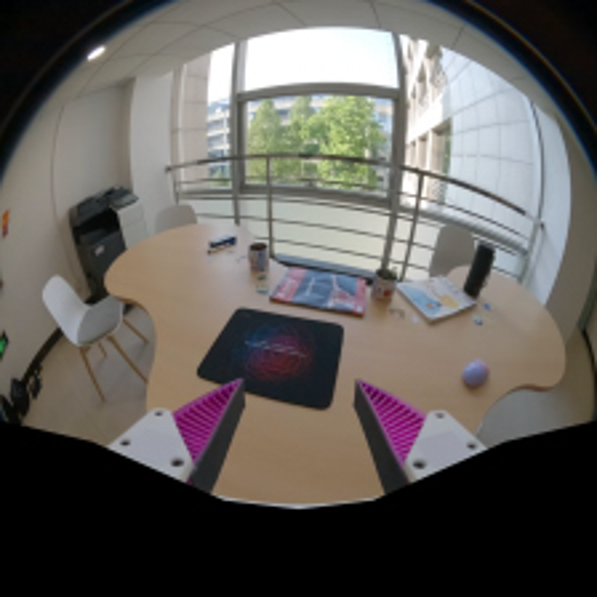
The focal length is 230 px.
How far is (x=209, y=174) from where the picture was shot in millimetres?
2143

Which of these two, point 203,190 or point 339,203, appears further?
point 203,190

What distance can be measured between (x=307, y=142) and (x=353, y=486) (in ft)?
7.054

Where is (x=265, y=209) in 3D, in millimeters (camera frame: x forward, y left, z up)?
(2167, 330, 870)

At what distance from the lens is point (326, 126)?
5.073 ft

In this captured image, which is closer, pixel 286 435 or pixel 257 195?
pixel 286 435

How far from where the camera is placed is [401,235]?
1.837 metres

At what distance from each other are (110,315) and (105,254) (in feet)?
2.455

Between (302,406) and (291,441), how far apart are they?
2.99 inches

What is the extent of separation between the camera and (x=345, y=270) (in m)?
2.150

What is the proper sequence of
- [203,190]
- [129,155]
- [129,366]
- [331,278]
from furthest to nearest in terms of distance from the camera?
[203,190], [129,155], [129,366], [331,278]

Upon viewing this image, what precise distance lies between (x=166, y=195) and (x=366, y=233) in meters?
2.240

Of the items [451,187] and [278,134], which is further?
[278,134]

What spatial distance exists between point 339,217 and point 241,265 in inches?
54.08

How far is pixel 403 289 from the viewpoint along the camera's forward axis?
0.732 metres

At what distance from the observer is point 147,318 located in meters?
1.687

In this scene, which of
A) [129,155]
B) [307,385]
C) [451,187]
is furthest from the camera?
[129,155]

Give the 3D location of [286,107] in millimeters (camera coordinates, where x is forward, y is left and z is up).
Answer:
(1541, 109, 1680)

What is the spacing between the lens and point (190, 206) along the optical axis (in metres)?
1.631

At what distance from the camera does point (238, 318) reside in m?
0.616

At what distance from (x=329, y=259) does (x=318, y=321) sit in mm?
1688

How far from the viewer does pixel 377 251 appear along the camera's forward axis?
79.36 inches

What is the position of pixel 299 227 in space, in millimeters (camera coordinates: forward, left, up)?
(2139, -10, 660)
